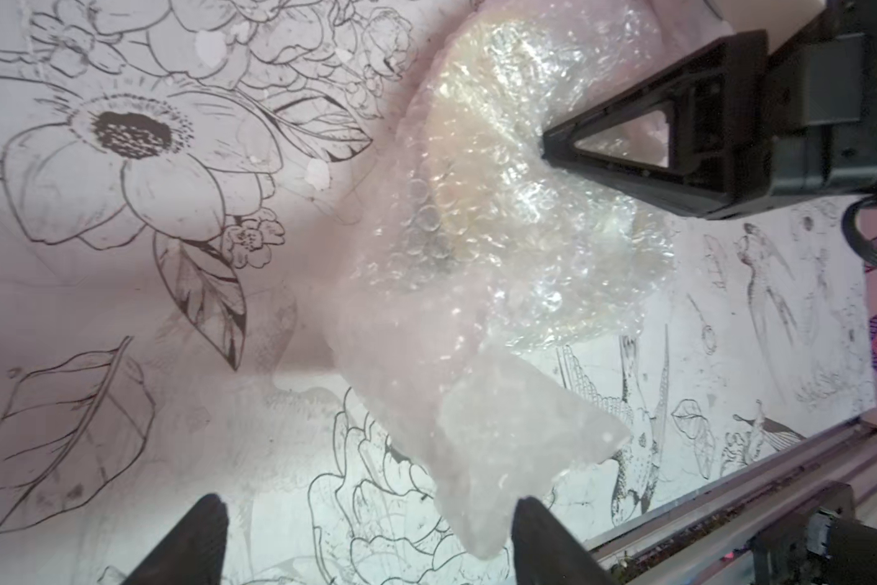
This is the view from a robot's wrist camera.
**Question:** How deep is the cream-yellow plate seen at (482, 176) relative to the fingertips, in the gripper's pointing direction, in centimeters?
**Answer:** Depth-wise, along the approach, the cream-yellow plate seen at (482, 176) lies in front of the fingers by 12.6 cm.

**Question:** Which way to the cream-yellow plate seen at (482, 176) from the tool tip, left or right?
**Answer:** In this image, the cream-yellow plate seen at (482, 176) sits on the gripper's right.

**Question:** Up or down, in the image from the gripper's camera, to point the fingers at the cream-yellow plate seen at (482, 176)?
**Answer:** For pointing at the cream-yellow plate seen at (482, 176), the required shift in the wrist image is up.

